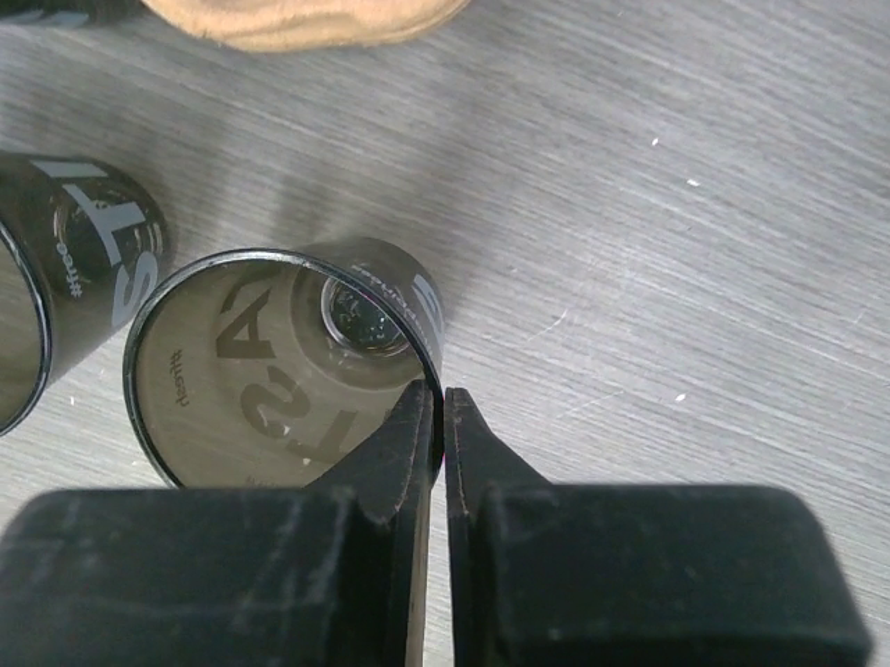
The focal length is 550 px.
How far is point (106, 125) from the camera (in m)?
0.21
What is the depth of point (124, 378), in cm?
14.6
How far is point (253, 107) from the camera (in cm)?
20.6
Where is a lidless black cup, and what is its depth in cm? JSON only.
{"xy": [270, 357], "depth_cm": 20.1}
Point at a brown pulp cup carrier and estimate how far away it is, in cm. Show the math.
Pixel: (242, 24)
Edges: (174, 25), (437, 25)
Size in pixels = 437 - 174 = 263 px
Physical size ≈ 6.9 cm
Depth = focal length × physical size / size in pixels = 550 × 6.9 / 263 = 14.4 cm
